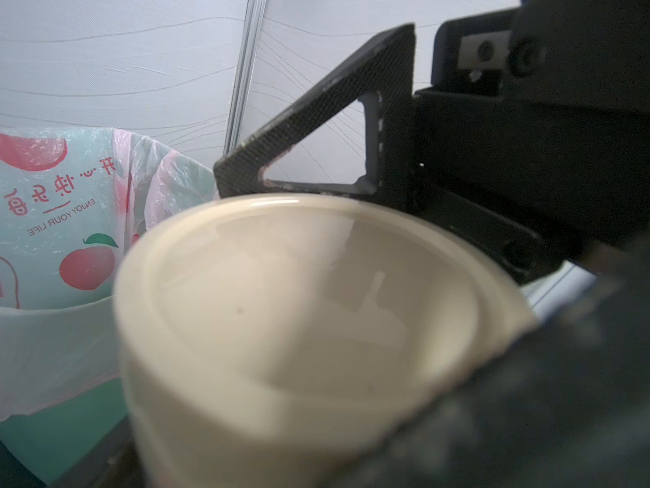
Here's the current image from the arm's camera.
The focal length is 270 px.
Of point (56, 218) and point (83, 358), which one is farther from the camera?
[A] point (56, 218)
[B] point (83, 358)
[A] point (56, 218)
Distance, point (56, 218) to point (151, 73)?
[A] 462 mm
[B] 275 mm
[A] 462 mm
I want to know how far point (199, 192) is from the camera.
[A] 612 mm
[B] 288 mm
[B] 288 mm
